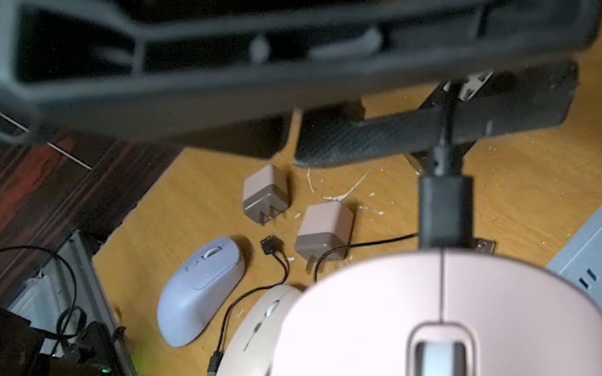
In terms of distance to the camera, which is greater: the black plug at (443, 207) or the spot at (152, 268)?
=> The spot at (152, 268)
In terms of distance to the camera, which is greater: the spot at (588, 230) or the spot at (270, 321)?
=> The spot at (270, 321)
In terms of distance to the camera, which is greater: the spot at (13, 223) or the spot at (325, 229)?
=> The spot at (13, 223)
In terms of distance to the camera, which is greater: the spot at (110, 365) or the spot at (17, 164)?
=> The spot at (17, 164)
